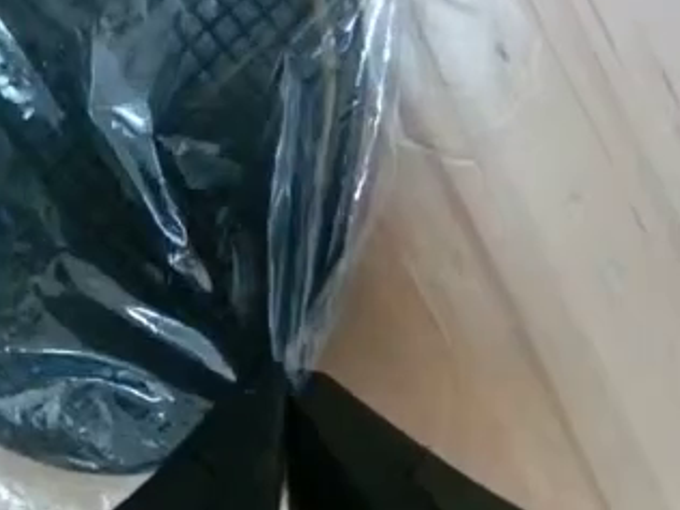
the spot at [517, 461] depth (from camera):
0.119 m
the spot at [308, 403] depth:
0.090 m
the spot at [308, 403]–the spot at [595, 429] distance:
0.053 m
